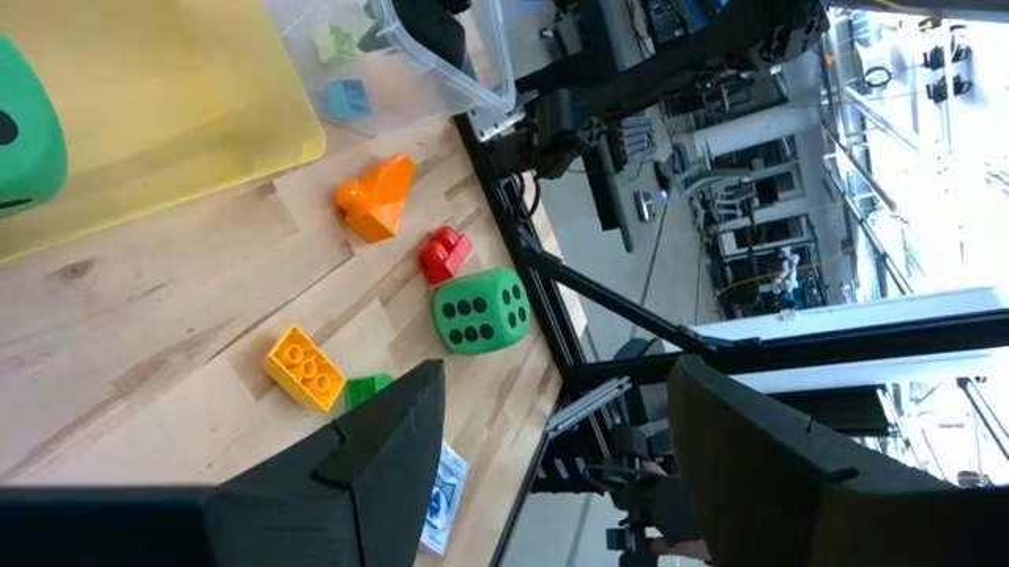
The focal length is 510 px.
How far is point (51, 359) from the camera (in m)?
0.260
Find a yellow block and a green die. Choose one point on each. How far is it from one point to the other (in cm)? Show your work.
Yellow block: at (300, 367), depth ≈ 36.7 cm
Green die: at (481, 301), depth ≈ 52.4 cm
Difference in the image plane ≈ 13.0 cm
Depth difference = 52.4 - 36.7 = 15.7 cm
Straight-line distance = √(difference in the image plane² + depth difference²) = √(13.0² + 15.7²) = 20.4 cm
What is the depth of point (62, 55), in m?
0.290
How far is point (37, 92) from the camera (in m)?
0.214
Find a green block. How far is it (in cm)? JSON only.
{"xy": [33, 147], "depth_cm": 20.5}
